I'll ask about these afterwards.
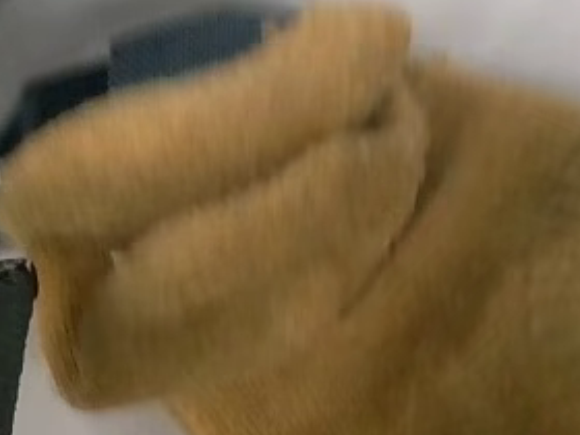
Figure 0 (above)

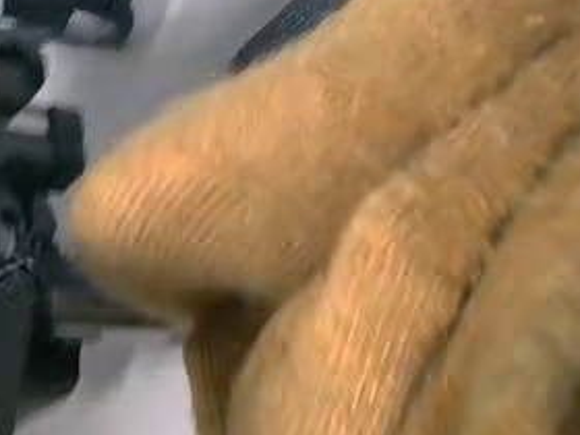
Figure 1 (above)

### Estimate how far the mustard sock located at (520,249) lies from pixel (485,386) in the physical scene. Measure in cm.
Around 1.2 centimetres

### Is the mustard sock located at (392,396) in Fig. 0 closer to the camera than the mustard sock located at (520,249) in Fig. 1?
No

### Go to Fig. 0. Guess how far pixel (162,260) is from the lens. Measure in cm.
Around 11.7 centimetres

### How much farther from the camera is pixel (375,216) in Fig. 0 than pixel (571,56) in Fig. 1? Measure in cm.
5.2 centimetres

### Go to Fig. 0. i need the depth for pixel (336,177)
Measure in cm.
Around 12.1 centimetres

